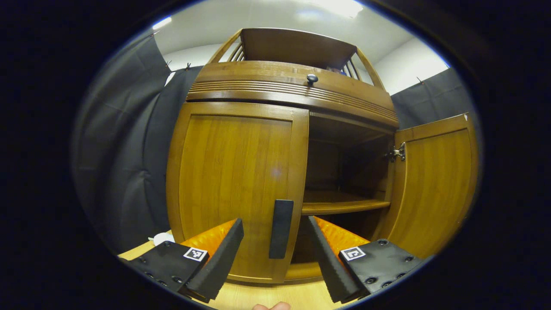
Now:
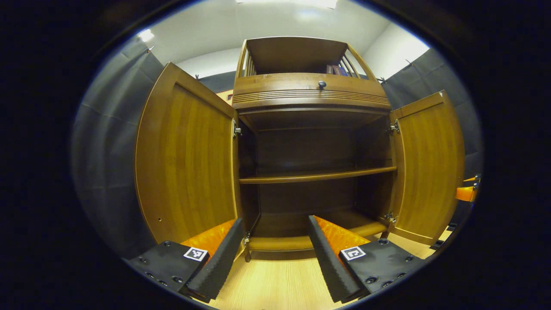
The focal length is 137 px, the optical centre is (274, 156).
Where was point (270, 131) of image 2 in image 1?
hidden
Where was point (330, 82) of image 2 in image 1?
[325, 79]
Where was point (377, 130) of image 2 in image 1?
[374, 152]
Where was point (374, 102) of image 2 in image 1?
[378, 115]
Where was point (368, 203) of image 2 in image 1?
hidden
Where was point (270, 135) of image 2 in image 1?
hidden
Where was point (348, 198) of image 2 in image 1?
hidden
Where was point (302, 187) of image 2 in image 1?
hidden
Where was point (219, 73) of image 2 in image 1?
hidden
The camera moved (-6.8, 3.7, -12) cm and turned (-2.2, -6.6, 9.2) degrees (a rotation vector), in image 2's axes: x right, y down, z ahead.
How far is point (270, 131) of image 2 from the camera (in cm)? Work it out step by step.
Same point in image 1: hidden, so can't triangulate
Depth by eye ≈ 72.9 cm
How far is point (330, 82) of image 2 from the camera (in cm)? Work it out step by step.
Same point in image 1: (325, 79)
Lens distortion: too large to triangulate
Depth by eye ≈ 36.7 cm
